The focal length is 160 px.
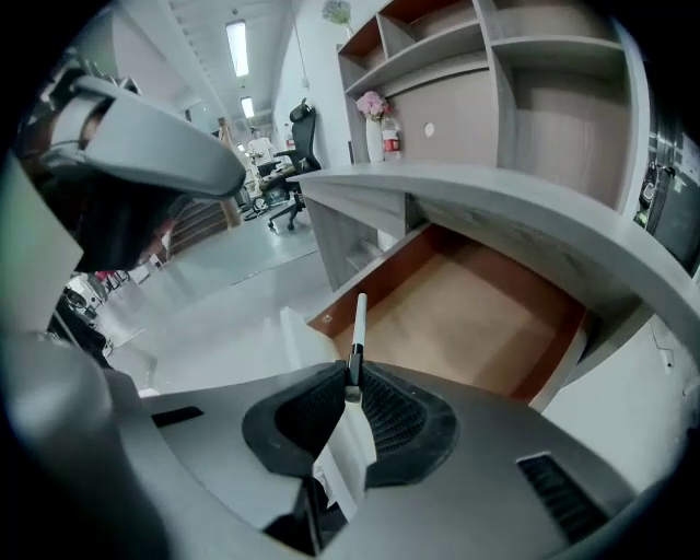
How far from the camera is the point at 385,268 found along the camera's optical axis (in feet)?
0.616

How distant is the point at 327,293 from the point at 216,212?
2.532 m

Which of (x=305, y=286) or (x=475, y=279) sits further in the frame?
(x=305, y=286)

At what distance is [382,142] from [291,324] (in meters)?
0.790

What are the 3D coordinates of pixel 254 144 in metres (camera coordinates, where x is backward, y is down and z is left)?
(-2.153, -2.404, 1.735)

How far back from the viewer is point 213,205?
2.047 m

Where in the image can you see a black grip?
(354, 368)

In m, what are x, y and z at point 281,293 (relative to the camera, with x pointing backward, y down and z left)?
(-1.023, 0.079, 0.464)

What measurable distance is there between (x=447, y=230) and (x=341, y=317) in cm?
17.8

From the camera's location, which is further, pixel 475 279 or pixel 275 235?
pixel 275 235

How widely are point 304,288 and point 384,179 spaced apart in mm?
1014

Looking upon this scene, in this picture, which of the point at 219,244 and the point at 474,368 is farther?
the point at 219,244

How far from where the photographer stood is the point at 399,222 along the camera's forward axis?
18.5 centimetres

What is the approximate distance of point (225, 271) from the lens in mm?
1120

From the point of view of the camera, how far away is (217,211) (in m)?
2.056

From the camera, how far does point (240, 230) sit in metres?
1.883

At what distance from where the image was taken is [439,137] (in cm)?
41.2

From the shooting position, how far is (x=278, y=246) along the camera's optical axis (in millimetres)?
1229
